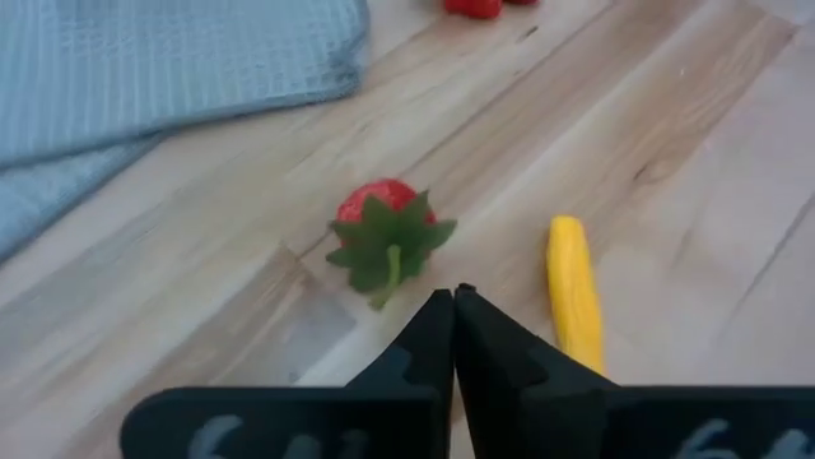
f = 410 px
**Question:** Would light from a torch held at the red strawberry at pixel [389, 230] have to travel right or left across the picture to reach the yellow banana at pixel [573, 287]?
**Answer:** right

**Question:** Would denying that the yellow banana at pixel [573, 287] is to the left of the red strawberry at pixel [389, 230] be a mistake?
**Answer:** no

